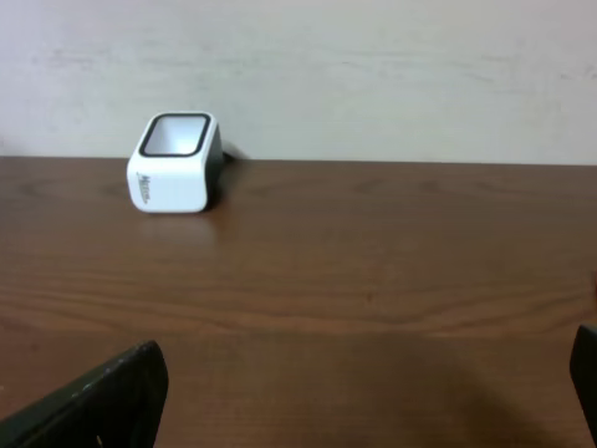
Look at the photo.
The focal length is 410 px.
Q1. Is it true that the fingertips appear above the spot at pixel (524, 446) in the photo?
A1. yes

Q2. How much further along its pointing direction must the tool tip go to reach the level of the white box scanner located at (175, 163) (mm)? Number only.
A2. 359

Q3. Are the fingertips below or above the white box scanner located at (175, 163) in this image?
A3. below

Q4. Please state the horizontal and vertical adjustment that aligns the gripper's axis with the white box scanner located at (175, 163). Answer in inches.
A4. 8.0 to the left / 2.1 down

